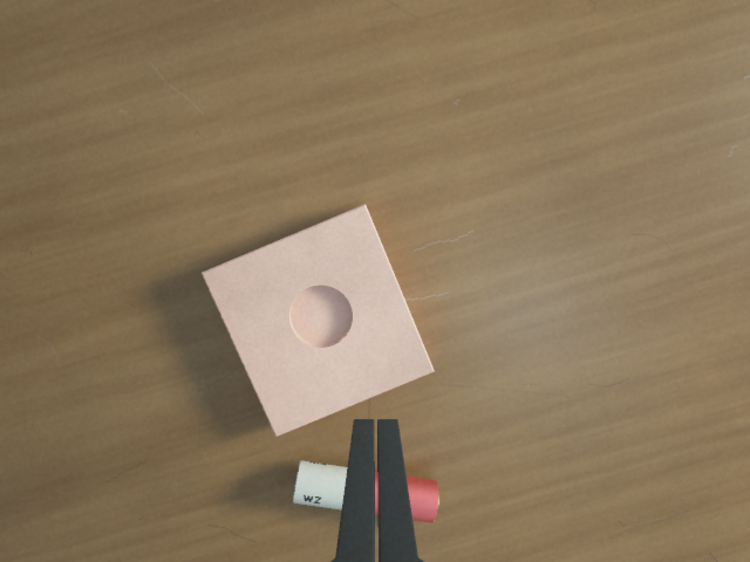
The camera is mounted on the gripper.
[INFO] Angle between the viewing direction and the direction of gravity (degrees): 6 degrees
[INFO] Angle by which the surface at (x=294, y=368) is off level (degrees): 0 degrees
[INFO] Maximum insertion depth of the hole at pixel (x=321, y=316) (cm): 0.4cm
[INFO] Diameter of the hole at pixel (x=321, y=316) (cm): 2.1cm
